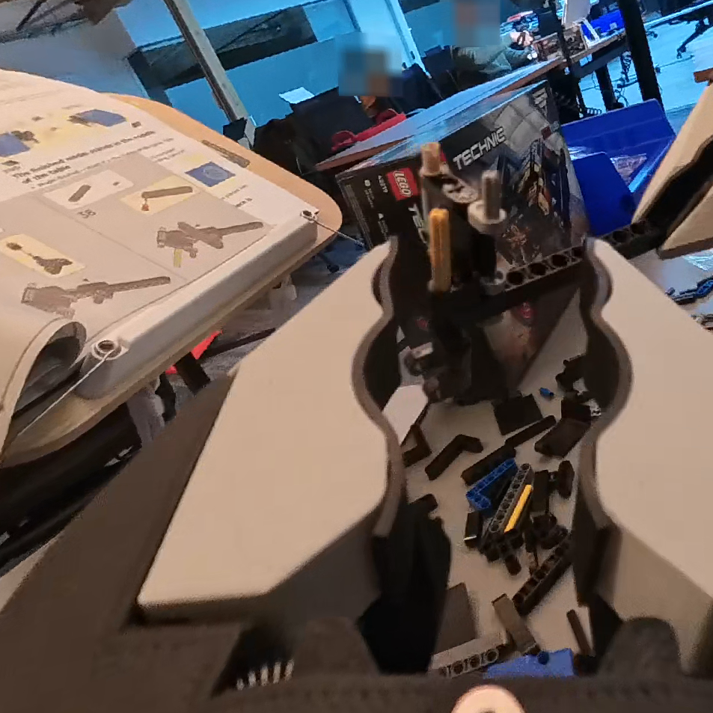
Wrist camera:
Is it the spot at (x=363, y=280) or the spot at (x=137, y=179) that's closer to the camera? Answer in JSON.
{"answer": "spot at (x=363, y=280)"}
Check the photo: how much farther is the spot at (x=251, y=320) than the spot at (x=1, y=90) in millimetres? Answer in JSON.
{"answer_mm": 3231}
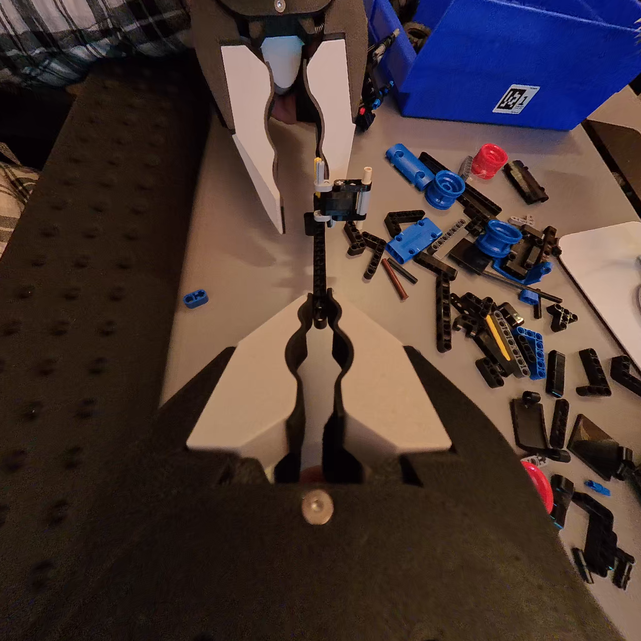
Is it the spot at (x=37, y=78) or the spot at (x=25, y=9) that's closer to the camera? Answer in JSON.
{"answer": "spot at (x=25, y=9)"}
